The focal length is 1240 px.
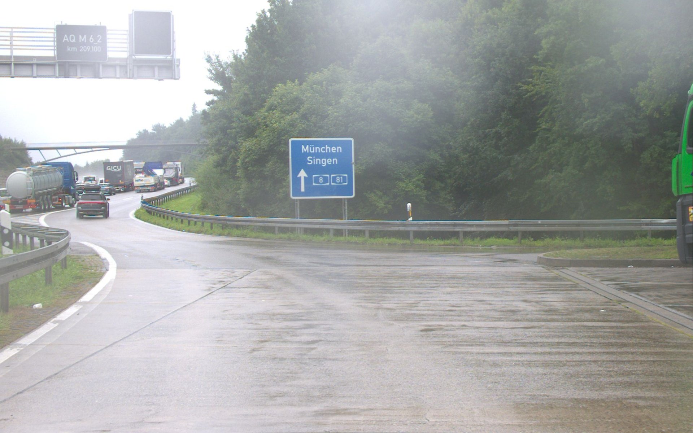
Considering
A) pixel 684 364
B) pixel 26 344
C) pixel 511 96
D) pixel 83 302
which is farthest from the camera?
pixel 511 96

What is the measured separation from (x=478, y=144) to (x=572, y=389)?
56.1m

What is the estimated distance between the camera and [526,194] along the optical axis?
190 feet

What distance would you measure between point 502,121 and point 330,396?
190 feet

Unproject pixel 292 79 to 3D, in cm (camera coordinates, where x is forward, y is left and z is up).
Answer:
(5983, 251, 637)

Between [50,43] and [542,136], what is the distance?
26.0 m

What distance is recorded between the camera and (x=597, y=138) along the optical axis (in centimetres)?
5100

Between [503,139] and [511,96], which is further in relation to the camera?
[503,139]

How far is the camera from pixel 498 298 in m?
17.7

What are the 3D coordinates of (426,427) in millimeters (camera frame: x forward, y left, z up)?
(8028, -534, -1388)

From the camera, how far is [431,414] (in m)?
8.51

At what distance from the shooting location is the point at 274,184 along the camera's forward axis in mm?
53550

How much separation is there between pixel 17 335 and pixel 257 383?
157 inches

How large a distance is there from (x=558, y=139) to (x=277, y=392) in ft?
162

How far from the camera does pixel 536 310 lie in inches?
623

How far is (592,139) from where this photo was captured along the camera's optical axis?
171ft

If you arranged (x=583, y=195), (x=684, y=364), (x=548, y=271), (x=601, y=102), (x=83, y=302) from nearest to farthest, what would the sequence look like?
(x=684, y=364) < (x=83, y=302) < (x=548, y=271) < (x=601, y=102) < (x=583, y=195)

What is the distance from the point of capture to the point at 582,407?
8700 millimetres

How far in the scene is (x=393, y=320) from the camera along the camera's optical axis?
48.1ft

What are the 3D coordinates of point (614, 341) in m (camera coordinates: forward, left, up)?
(12.73, -2.78, -1.32)

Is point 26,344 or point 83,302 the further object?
point 83,302

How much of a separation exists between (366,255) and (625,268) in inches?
923

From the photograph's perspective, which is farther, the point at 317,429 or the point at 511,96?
the point at 511,96
